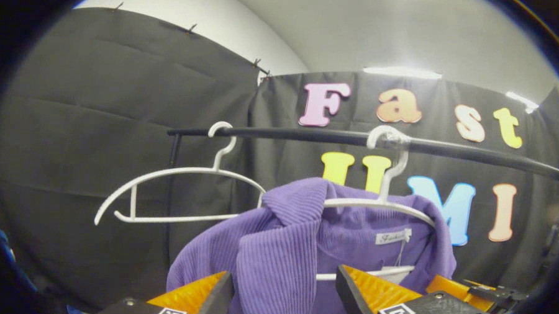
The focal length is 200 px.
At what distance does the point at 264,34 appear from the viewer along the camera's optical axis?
5.735ft

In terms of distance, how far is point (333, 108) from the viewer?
1.03 meters

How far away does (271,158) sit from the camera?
1.07 m

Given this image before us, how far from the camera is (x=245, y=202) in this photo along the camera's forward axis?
106.9 centimetres

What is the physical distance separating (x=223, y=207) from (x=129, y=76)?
998 mm

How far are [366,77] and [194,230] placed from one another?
136.9 cm

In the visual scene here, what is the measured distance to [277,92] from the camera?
1.24 meters

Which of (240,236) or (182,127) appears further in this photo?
(182,127)

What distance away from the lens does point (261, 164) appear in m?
1.06

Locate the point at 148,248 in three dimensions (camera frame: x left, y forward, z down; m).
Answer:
(0.670, 0.744, 0.513)

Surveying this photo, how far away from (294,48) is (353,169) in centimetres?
220.0

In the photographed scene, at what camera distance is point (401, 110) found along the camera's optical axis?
866 mm

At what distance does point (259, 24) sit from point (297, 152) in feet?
5.77

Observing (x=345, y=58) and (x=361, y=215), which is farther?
(x=345, y=58)

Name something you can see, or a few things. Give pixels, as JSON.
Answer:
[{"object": "empty hanger", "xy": [172, 193]}, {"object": "white hanger", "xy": [384, 193]}]

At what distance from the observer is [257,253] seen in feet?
0.48

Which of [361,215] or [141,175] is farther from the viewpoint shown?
[141,175]

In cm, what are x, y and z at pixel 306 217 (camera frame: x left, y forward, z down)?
(-2.3, 15.8, 5.7)
